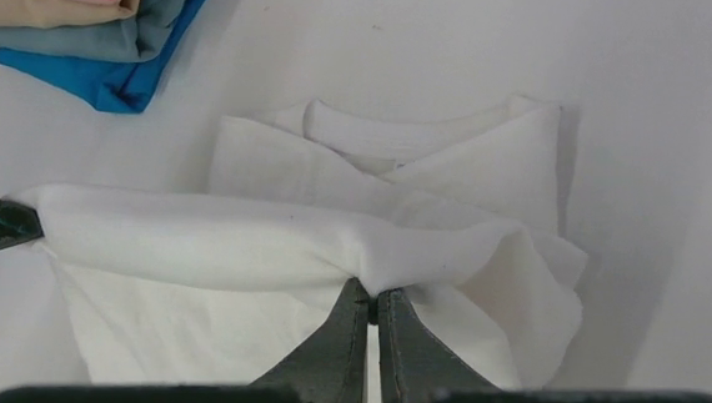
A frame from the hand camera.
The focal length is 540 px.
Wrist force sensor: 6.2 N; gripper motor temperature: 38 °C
1. Which of the point at column 227, row 72 and the point at column 496, row 21 is at the front, depth-wise?
The point at column 496, row 21
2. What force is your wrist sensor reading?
6.2 N
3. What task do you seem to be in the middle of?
I seem to be folding a garment on a table.
4. Estimate how far the cloth at column 229, row 232 lies from the point at column 180, row 348 in the physical scene.
About 4.6 inches
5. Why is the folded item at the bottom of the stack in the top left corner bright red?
It's bright blue, not red.
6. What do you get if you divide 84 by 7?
12
7. I'd like the distance from the camera to the point at column 240, row 281.
About 7.1 inches
8. Assess if the point at column 390, row 159 is at a larger distance from the camera than the cloth at column 229, row 232.
Yes
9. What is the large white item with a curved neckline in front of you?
A shirt, probably a T-shirt
